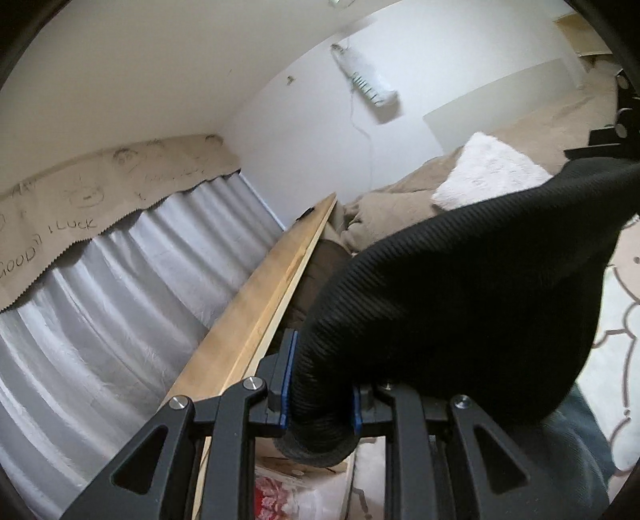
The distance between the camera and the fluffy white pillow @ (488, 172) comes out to 0.569 m.
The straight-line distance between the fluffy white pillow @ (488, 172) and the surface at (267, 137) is 0.953 m.
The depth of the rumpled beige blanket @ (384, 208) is 0.798 m.
